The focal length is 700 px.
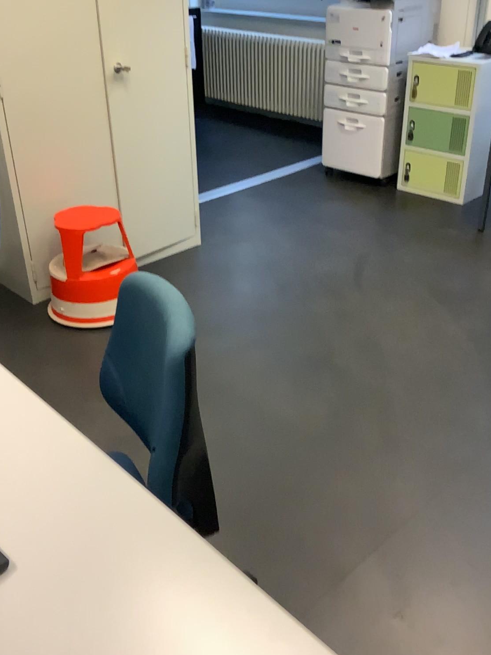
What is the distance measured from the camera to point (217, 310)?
309cm

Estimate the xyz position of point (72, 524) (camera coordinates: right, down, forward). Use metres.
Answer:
(-0.25, 0.28, 1.01)

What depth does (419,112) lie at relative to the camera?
4.23m

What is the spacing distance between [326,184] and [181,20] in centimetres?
158

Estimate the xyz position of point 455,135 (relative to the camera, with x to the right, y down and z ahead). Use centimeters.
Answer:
(125, -115, 417)

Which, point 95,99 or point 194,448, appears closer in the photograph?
point 194,448

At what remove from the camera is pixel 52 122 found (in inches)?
118

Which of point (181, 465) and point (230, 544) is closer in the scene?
point (181, 465)

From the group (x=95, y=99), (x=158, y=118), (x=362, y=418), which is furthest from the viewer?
(x=158, y=118)

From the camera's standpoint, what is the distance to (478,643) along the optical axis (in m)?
1.64

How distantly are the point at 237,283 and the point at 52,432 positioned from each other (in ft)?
7.13

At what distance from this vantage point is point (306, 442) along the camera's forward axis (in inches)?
90.5

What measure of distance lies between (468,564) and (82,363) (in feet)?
5.14

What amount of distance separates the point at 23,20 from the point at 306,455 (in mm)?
1977

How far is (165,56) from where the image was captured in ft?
10.7

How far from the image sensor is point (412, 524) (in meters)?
1.97

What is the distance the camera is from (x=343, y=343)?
283 cm

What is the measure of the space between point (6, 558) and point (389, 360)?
1972 millimetres

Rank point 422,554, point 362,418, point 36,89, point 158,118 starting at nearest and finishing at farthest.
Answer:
point 422,554
point 362,418
point 36,89
point 158,118

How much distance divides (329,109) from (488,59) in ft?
3.31

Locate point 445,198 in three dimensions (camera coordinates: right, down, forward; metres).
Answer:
(1.23, -0.80, 4.32)

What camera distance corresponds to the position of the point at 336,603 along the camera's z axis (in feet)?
5.75

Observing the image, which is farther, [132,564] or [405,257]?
[405,257]
